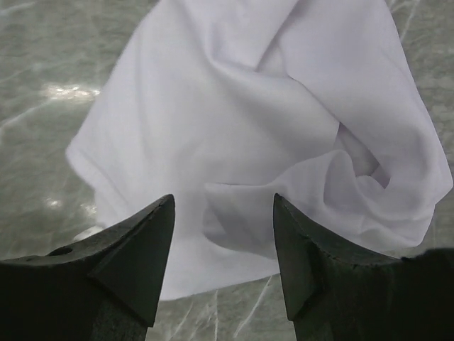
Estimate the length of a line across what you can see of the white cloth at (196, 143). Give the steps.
Actual size ≈ 21.3 cm
Edge pixels: (74, 170), (418, 95)
Size in pixels = √((418 - 74)² + (170 - 95)²) = 352 px
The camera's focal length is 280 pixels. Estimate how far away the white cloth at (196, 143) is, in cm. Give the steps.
Depth = focal length × actual size / size in pixels = 280 × 21.3 / 352 = 16.9 cm
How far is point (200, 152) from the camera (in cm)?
17.7
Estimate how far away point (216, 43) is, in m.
0.152
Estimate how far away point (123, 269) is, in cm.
8.1
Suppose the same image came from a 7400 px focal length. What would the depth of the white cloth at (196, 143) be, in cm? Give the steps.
Depth = focal length × actual size / size in pixels = 7400 × 21.3 / 352 = 447.8 cm
